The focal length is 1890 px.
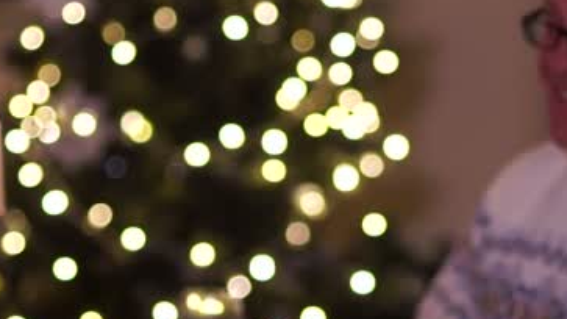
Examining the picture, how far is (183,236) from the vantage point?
15.0ft

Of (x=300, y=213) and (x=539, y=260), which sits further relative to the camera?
(x=300, y=213)

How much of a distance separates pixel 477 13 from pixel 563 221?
9.47 feet

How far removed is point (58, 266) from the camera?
14.8ft

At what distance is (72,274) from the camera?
4.53 meters

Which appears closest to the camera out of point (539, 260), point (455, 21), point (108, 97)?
point (539, 260)

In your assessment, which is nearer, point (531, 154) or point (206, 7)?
point (531, 154)

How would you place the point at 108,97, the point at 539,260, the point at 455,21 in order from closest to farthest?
the point at 539,260 < the point at 108,97 < the point at 455,21

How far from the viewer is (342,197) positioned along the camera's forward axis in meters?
5.57

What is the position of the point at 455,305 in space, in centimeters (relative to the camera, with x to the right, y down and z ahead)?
(27, 23, 295)

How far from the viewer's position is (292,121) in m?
4.55

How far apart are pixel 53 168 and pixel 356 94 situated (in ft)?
2.45

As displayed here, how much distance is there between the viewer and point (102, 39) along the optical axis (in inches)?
179

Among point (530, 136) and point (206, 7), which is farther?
point (530, 136)

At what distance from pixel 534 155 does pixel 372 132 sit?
1.61 m

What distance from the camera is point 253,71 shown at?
4.52 m

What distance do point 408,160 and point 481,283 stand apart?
273 centimetres

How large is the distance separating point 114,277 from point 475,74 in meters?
1.61

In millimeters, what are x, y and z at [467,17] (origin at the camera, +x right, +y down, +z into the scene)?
(555, -426, 5698)

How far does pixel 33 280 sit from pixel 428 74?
1640 millimetres

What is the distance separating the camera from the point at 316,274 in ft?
15.2

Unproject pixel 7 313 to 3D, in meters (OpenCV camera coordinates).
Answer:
(-0.66, 0.37, 4.52)

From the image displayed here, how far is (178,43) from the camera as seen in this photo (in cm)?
453
